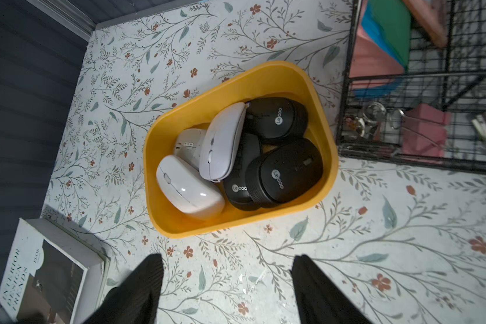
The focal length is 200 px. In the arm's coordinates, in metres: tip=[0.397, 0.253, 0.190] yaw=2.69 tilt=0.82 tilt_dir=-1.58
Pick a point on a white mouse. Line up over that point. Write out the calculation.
White mouse: pixel (194, 194)
Spot straight below the gripper: (288, 229)
Offset right in the image ≈ -0.112 m
Offset up in the image ≈ 0.041 m
Image right, in the arm's axes = (cos(yaw), sin(yaw)) = (cos(2.69), sin(2.69)) = (-0.900, 0.436)
Image up, in the arm's axes = (-sin(yaw), cos(yaw)) = (-0.436, -0.900)
Move = offset right * image right + offset up * image up = -0.112 * (-0.900, 0.436) + 0.041 * (-0.436, -0.900) = (0.083, -0.086) m
Target = tip + move = (0.397, 0.253) + (0.083, -0.086) = (0.480, 0.167) m
Distance to move = sqrt(0.083^2 + (-0.086)^2) = 0.120 m
Already lined up (within 0.02 m)? 0.120 >= 0.02, so no
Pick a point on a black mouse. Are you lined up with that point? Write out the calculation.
Black mouse: pixel (275, 116)
Spot straight below the gripper: (288, 229)
Offset right in the image ≈ -0.001 m
Offset up in the image ≈ 0.134 m
Image right, in the arm's axes = (cos(yaw), sin(yaw)) = (cos(2.69), sin(2.69)) = (-0.900, 0.436)
Image up, in the arm's axes = (-sin(yaw), cos(yaw)) = (-0.436, -0.900)
Move = offset right * image right + offset up * image up = -0.001 * (-0.900, 0.436) + 0.134 * (-0.436, -0.900) = (-0.058, -0.121) m
Target = tip + move = (0.397, 0.253) + (-0.058, -0.121) = (0.339, 0.132) m
Distance to move = sqrt((-0.058)^2 + (-0.121)^2) = 0.134 m
Lined up (within 0.02 m)? 0.134 >= 0.02, so no
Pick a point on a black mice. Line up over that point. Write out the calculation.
Black mice: pixel (250, 145)
Spot straight below the gripper: (288, 229)
Offset right in the image ≈ -0.034 m
Offset up in the image ≈ 0.100 m
Image right, in the arm's axes = (cos(yaw), sin(yaw)) = (cos(2.69), sin(2.69)) = (-0.900, 0.436)
Image up, in the arm's axes = (-sin(yaw), cos(yaw)) = (-0.436, -0.900)
Move = offset right * image right + offset up * image up = -0.034 * (-0.900, 0.436) + 0.100 * (-0.436, -0.900) = (-0.013, -0.105) m
Target = tip + move = (0.397, 0.253) + (-0.013, -0.105) = (0.384, 0.148) m
Distance to move = sqrt((-0.013)^2 + (-0.105)^2) = 0.106 m
Already lined up (within 0.02 m)? 0.106 >= 0.02, so no
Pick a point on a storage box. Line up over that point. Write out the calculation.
Storage box: pixel (277, 78)
Spot straight below the gripper: (288, 229)
Offset right in the image ≈ 0.007 m, after correcting for the viewing angle (in raw pixels, the point is left of the landing spot)
Offset up in the image ≈ 0.174 m
Image right, in the arm's axes = (cos(yaw), sin(yaw)) = (cos(2.69), sin(2.69)) = (-0.900, 0.436)
Image up, in the arm's axes = (-sin(yaw), cos(yaw)) = (-0.436, -0.900)
Move = offset right * image right + offset up * image up = 0.007 * (-0.900, 0.436) + 0.174 * (-0.436, -0.900) = (-0.082, -0.154) m
Target = tip + move = (0.397, 0.253) + (-0.082, -0.154) = (0.315, 0.099) m
Distance to move = sqrt((-0.082)^2 + (-0.154)^2) = 0.174 m
Already lined up (within 0.02 m)? 0.174 >= 0.02, so no
